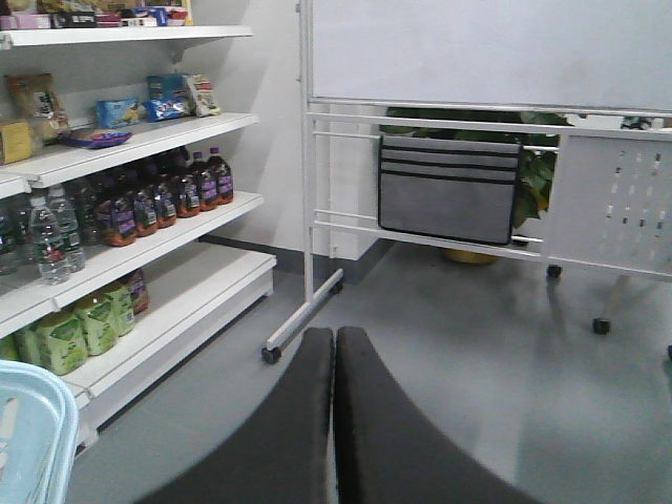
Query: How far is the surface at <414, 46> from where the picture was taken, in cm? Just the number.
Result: 139.3
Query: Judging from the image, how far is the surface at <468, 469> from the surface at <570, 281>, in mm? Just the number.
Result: 2307
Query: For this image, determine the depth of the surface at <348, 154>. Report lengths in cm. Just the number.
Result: 196.6
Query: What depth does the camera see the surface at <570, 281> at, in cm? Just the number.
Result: 215.8
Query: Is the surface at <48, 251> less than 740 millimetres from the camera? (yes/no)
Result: No
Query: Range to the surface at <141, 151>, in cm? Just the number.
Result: 136.2
